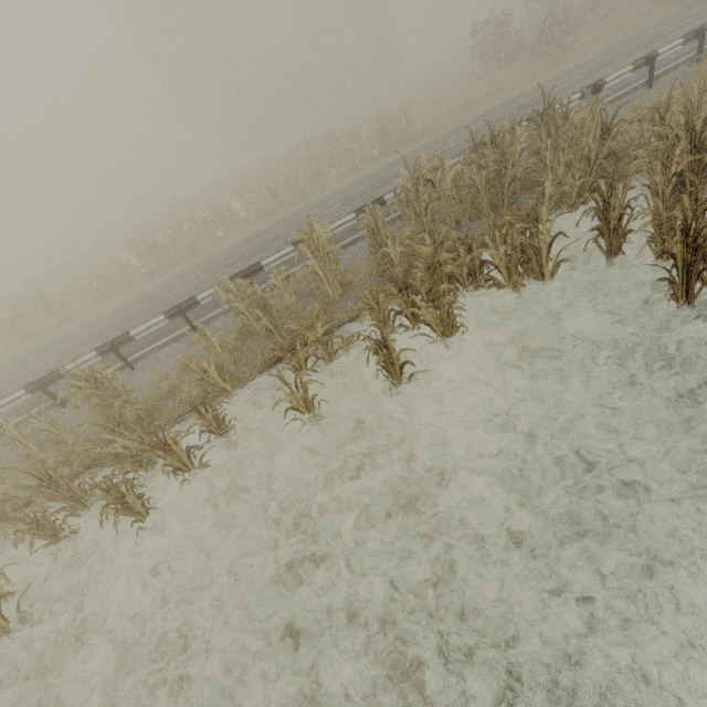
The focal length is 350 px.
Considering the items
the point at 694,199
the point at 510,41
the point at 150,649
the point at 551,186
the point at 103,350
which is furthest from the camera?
the point at 510,41

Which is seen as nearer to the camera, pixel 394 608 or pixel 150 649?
pixel 394 608

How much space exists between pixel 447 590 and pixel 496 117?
17475mm

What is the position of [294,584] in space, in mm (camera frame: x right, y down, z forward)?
(-773, 3025, 4621)

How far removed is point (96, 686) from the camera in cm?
459

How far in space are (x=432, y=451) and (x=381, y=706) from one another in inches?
114

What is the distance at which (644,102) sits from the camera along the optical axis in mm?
10039

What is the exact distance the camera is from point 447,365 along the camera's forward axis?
21.5 ft

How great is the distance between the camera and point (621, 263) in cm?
641

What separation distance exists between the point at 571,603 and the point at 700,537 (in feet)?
4.47

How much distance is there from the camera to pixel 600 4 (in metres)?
24.2

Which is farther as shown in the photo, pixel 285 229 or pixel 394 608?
pixel 285 229

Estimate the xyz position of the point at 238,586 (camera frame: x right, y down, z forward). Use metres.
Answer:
(-1.60, 3.22, 4.89)

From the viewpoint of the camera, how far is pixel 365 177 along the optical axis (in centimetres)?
1594

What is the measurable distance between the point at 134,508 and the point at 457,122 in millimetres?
21508

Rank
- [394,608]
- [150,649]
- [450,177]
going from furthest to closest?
[450,177]
[150,649]
[394,608]

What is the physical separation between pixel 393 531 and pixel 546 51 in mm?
30583

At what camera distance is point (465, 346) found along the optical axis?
6715mm

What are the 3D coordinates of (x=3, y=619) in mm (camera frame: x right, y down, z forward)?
(-5019, 3814, 5074)

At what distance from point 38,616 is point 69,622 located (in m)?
0.81

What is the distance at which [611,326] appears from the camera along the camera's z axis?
18.2ft

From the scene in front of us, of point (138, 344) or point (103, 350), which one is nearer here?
point (103, 350)
